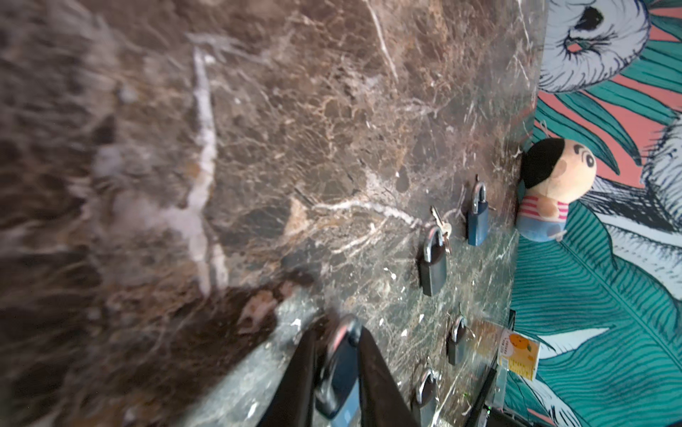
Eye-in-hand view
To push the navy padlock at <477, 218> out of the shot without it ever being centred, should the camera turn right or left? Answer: left
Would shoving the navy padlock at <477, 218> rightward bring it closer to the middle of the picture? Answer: no
